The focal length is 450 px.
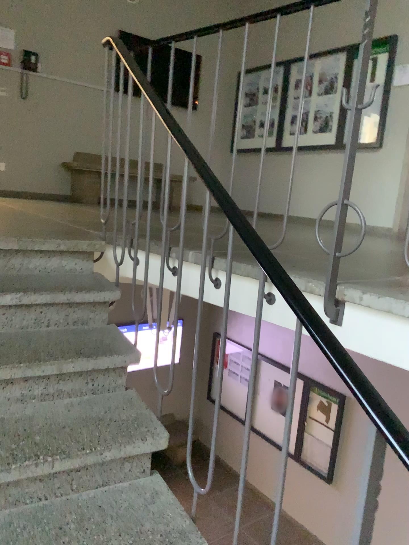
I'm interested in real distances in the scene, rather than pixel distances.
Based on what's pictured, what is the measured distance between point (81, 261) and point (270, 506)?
1340mm

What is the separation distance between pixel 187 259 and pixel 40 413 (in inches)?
35.3

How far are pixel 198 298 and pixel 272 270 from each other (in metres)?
0.50

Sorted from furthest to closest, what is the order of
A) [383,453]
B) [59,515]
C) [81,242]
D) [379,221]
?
[379,221], [81,242], [59,515], [383,453]

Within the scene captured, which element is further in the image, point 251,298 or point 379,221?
point 379,221

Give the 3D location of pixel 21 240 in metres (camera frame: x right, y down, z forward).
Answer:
(-0.82, -0.12, 2.05)

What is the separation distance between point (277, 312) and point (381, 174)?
369 cm

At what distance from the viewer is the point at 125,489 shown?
1381 millimetres

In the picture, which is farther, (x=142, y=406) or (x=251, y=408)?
(x=142, y=406)

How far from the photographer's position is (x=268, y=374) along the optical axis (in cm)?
101

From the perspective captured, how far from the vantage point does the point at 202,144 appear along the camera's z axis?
187 centimetres

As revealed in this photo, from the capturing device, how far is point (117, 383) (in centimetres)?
166

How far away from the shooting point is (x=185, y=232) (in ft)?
7.16

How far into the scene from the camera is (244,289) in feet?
6.10

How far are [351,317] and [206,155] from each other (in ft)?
2.91

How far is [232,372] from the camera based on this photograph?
1.19 m

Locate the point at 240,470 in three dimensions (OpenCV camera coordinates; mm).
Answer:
(92, 507, 1128)

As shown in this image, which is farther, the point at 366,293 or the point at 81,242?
the point at 81,242

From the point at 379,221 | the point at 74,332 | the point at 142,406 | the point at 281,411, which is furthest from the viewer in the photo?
the point at 379,221

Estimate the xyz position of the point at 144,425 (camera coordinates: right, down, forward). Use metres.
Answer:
(-0.19, 0.52, 1.48)

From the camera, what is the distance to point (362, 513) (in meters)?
0.79

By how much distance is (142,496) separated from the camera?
4.48ft

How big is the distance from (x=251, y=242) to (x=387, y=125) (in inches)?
162
